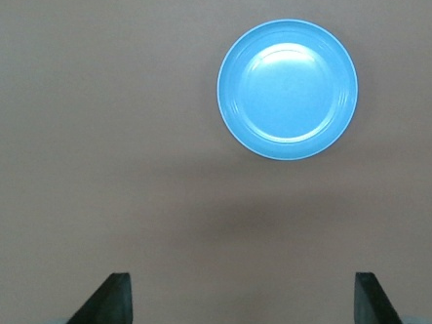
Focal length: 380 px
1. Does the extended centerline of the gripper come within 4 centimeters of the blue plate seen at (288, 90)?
no
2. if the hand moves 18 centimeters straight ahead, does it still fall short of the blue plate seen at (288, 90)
yes
